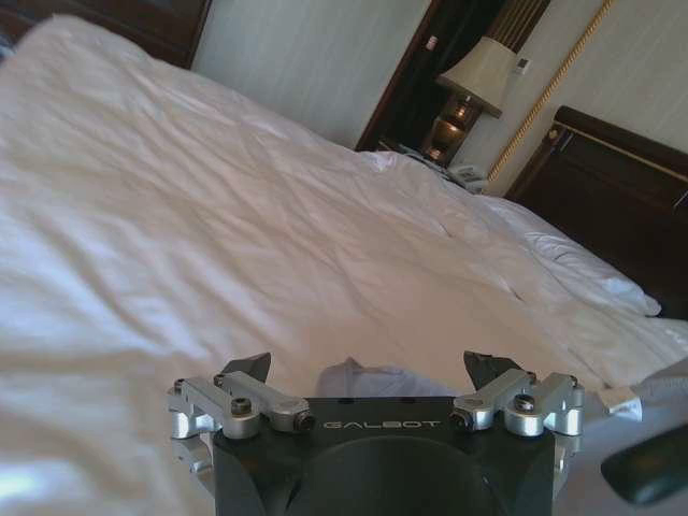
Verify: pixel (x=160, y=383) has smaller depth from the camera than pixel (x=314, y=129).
Yes.
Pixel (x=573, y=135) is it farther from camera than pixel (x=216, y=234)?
Yes.
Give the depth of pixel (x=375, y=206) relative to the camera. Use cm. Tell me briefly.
In this image, the depth of pixel (x=375, y=206) is roughly 111.0 centimetres.
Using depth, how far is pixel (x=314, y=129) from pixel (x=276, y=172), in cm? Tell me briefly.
Measured in 3D, the distance from pixel (x=314, y=129) to pixel (x=276, y=172) is 286.3 centimetres.
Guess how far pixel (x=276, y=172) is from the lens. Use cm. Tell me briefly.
Along the camera's viewing axis, pixel (x=276, y=172) is 91.2 centimetres out.
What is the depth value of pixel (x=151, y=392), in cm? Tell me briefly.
From the lens, pixel (x=151, y=392) is about 31.8 centimetres away.
